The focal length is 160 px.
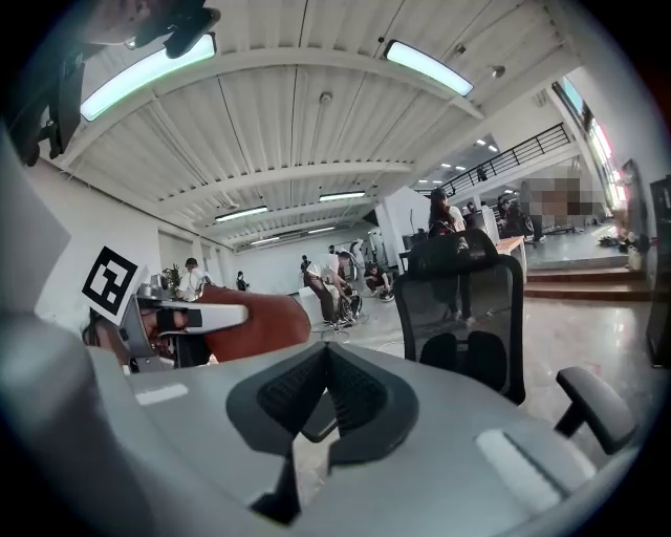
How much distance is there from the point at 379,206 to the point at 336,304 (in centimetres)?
395.1

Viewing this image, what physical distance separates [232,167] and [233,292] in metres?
2.977

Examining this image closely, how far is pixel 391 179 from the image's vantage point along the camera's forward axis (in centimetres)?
390.4

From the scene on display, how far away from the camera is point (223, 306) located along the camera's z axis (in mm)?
163

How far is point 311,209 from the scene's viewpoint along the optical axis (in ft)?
15.479

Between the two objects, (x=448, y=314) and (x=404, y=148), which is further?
(x=404, y=148)

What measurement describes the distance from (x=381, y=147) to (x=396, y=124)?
61.2cm

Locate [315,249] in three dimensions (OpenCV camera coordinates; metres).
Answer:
(-0.564, -0.517, 5.487)

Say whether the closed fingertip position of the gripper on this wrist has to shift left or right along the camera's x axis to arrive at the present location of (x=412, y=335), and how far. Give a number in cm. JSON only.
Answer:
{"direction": "right", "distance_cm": 33.8}

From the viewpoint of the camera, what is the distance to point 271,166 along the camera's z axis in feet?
8.163

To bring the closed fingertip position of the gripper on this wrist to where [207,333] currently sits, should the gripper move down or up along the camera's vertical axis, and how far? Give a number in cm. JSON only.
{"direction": "down", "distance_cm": 2.4}

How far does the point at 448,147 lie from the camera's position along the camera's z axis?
2270mm

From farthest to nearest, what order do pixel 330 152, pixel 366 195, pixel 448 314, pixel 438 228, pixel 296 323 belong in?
pixel 366 195, pixel 330 152, pixel 438 228, pixel 448 314, pixel 296 323

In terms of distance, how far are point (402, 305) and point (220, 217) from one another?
12.902 ft

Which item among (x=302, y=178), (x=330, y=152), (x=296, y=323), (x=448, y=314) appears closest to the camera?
(x=296, y=323)

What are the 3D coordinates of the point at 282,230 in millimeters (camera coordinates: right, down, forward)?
(-1698, -1177, 5343)

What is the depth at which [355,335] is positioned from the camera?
6.948 ft

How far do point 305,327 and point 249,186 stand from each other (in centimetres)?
314.9

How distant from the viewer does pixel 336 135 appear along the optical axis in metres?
2.119

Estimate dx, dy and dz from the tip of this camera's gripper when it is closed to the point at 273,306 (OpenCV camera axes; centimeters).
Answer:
(-7.5, 0.8, 10.5)

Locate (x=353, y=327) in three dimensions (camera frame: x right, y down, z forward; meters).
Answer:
(0.358, 1.010, 2.387)

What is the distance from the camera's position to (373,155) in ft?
9.279

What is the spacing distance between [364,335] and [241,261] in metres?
4.852

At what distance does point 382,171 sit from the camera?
316.5 centimetres

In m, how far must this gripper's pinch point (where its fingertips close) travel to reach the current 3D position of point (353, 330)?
2.405

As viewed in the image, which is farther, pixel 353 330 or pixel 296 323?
pixel 353 330

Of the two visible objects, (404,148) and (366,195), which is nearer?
(404,148)
